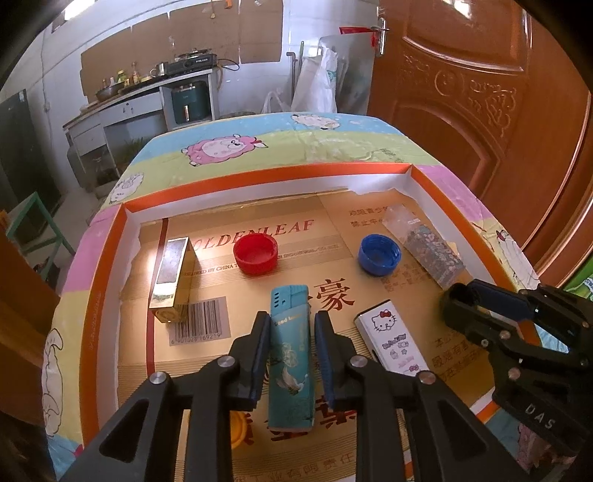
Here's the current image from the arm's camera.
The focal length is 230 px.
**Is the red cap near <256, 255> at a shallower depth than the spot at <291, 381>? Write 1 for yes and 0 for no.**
0

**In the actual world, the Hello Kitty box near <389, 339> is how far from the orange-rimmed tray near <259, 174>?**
about 0.163 metres

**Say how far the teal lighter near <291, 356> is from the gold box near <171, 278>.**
about 0.086 metres

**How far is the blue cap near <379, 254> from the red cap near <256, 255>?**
about 0.089 metres

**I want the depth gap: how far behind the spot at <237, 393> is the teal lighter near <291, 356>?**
about 0.041 metres

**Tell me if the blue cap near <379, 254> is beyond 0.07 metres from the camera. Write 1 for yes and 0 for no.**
1

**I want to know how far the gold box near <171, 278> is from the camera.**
about 0.127 metres

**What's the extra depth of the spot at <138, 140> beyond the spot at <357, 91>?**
about 0.191 metres

